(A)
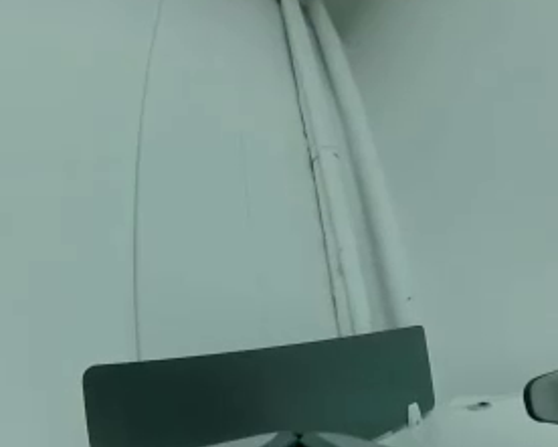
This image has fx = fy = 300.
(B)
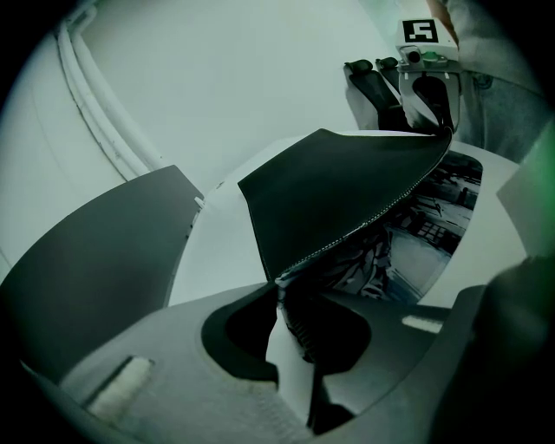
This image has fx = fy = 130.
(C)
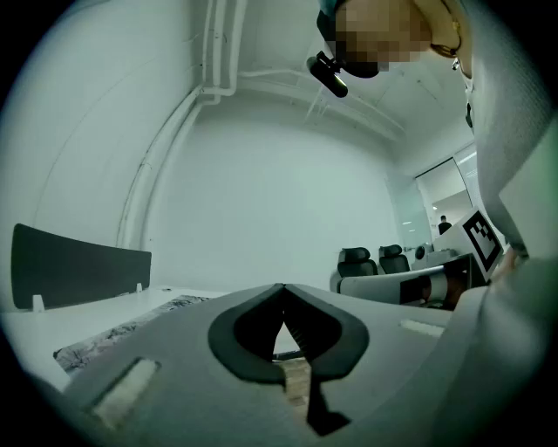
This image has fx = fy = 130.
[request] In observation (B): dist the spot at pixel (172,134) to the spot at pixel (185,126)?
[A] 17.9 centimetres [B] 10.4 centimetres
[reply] [B] 10.4 centimetres
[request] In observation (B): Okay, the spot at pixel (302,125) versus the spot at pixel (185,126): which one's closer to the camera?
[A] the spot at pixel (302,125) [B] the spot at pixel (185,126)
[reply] [B] the spot at pixel (185,126)
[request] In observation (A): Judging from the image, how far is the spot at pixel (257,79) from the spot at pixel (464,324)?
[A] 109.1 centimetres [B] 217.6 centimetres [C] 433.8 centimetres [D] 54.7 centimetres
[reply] [A] 109.1 centimetres
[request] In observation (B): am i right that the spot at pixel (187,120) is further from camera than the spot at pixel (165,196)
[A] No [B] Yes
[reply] [B] Yes
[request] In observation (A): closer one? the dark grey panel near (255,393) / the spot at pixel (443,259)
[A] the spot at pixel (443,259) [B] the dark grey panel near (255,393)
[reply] [B] the dark grey panel near (255,393)
